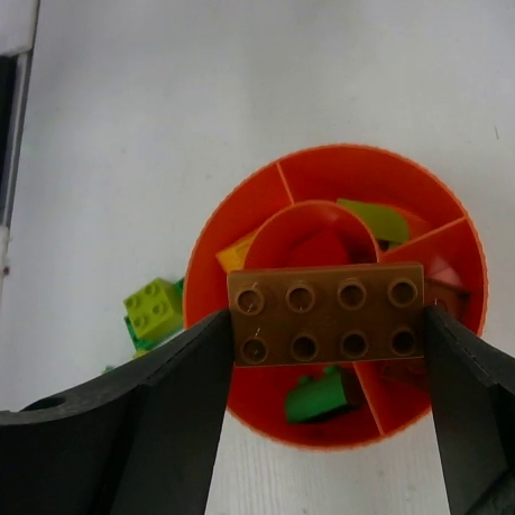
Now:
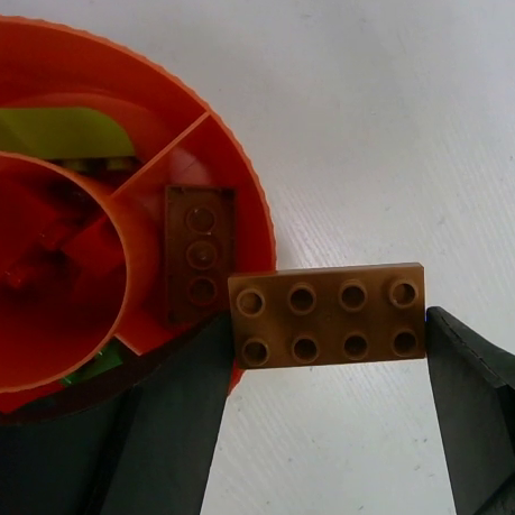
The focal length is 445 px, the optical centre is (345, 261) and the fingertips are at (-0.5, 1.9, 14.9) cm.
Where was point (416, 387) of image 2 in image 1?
out of view
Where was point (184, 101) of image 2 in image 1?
[451, 209]
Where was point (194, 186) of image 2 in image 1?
[442, 283]
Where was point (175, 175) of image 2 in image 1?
[432, 271]
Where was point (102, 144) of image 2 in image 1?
[392, 231]
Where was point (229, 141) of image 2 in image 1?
[476, 248]
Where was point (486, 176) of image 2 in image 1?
out of view
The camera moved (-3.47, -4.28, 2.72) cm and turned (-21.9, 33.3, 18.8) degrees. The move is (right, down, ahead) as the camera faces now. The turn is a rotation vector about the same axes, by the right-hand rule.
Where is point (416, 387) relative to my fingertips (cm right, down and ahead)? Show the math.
Match in image 1: out of view, so can't triangulate
Depth ≈ 28.7 cm
Right of the camera = (x - centre x) * depth / focal length = (416 - 345) * 28.7 / 445 = 4.6 cm
Down from the camera = (y - centre y) * depth / focal length = (387 - 261) * 28.7 / 445 = 8.1 cm
From the fingertips = (right, down, depth) - fingertips = (4.6, 8.1, 28.7) - (-0.5, 1.9, 14.9) = (5.1, 6.2, 13.8) cm
Is that point where the fingertips would close? no
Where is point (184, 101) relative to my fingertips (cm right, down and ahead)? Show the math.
Match in image 1: (451, 209)
Lens distortion: small
With the camera's turn undone = (451, 209) rotated by (21.9, -33.3, -18.8) degrees = (120, 18)
Shift in y = 18 - 101 = -83 px
Pixels from centre = 18 - 261 = -243 px
Depth = (focal length * move down - pixels from centre * move ahead) / shift = (445 * (-4.28) - (-243) * 2.72) / (-83) = (-1904.6 - (-660.96)) / (-83) = -1243.64 / (-83) = 15.0 cm
Right of the camera = (x - centre x) * depth / focal length = (184 - 345) * 15.0 / 445 = -5.4 cm
Down from the camera = (y - centre y) * depth / focal length = (101 - 261) * 15.0 / 445 = -5.4 cm
From the fingertips = (right, down, depth) - fingertips = (-5.4, -5.4, 15.0) - (-0.5, 1.9, 14.9) = (-4.9, -7.3, 0.1) cm
Is that point where the fingertips would close? no
